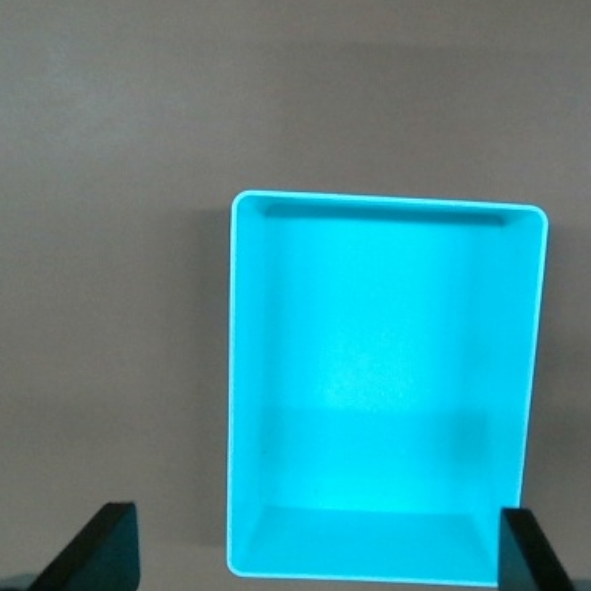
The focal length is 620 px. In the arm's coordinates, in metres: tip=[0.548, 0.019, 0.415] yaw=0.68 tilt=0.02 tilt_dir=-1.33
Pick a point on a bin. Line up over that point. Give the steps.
Bin: pixel (386, 385)
Going straight down, the gripper lands at: (352, 306)
Error right in the image ≈ 0.030 m
Error up in the image ≈ -0.072 m
Image right, in the arm's axes = (cos(yaw), sin(yaw)) = (cos(0.68), sin(0.68)) = (0.778, 0.629)
Image up, in the arm's axes = (-sin(yaw), cos(yaw)) = (-0.629, 0.778)
Move = error right × image right + error up × image up = 0.030 × (0.778, 0.629) + (-0.072) × (-0.629, 0.778) = (0.069, -0.037) m
Target = tip + move = (0.548, 0.019) + (0.069, -0.037) = (0.617, -0.018) m
Distance to move = √(0.069² + (-0.037)²) = 0.078 m
Lined up before the move (within 0.02 m)? 0.078 ≥ 0.02, so no
